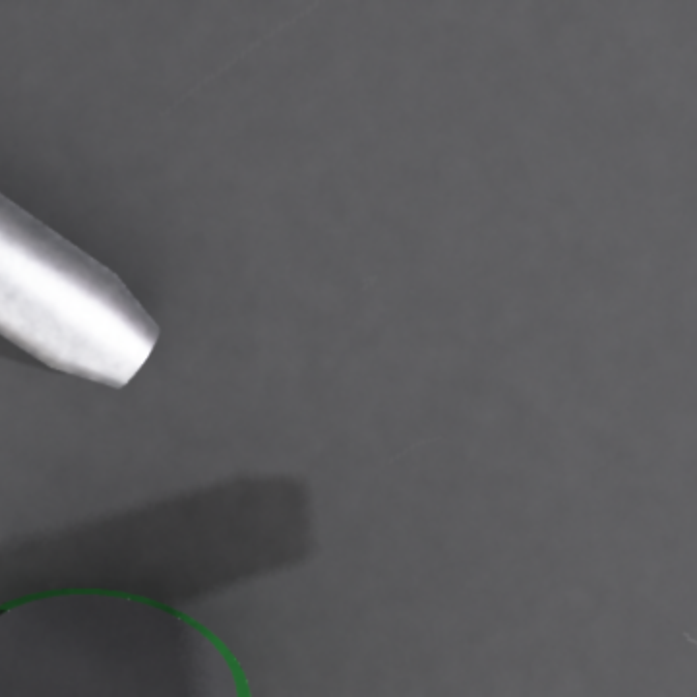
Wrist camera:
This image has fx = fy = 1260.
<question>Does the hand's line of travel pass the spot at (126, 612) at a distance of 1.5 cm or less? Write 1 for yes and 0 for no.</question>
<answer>0</answer>
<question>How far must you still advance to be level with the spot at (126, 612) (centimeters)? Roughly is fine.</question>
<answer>3 cm.</answer>
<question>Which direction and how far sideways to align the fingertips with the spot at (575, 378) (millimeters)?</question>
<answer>Right by 27 mm.</answer>
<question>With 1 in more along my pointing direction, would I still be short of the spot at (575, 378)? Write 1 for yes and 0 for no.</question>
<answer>1</answer>
